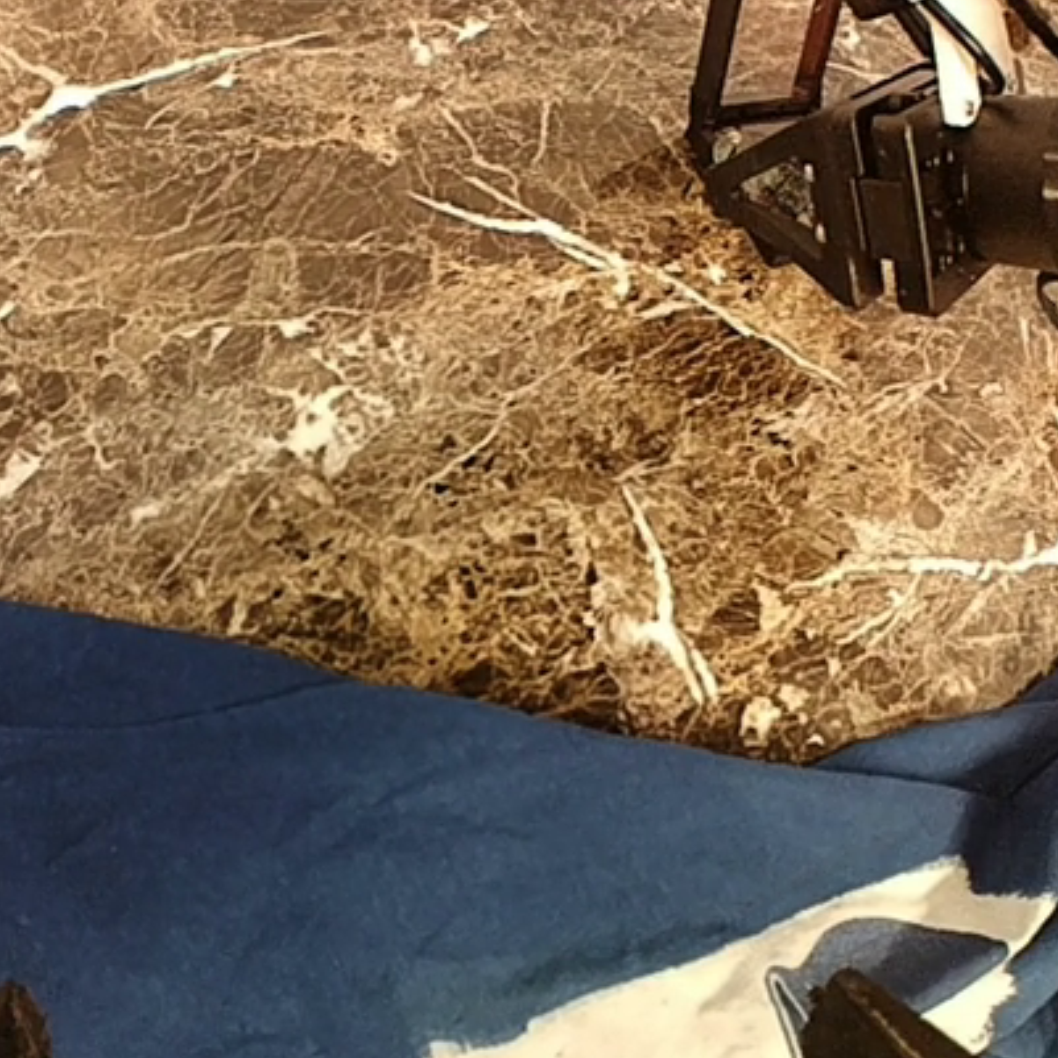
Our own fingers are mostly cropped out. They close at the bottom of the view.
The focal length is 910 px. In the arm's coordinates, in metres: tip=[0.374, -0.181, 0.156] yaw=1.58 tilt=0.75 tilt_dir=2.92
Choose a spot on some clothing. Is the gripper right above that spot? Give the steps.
Clothing: pixel (341, 935)
Going straight down, the gripper lands at: (339, 952)
Offset right in the picture ~ 0.001 m
Offset up in the picture ~ 0.004 m
Picture right, in the arm's axes = (cos(yaw), sin(yaw)) = (cos(1.58), sin(1.58)) = (-0.009, 1.000)
Picture up, in the arm's axes = (-sin(yaw), cos(yaw)) = (-1.000, -0.009)
Move = offset right * picture right + offset up * picture up = 0.001 * (-0.009, 1.000) + 0.004 * (-1.000, -0.009) = (-0.004, 0.001) m
Target = tip + move = (0.374, -0.181) + (-0.004, 0.001) = (0.370, -0.180) m
Length of the move = sqrt((-0.004)**2 + 0.001**2) = 0.004 m
Lined up (within 0.02 m)? 0.004 < 0.02, so yes
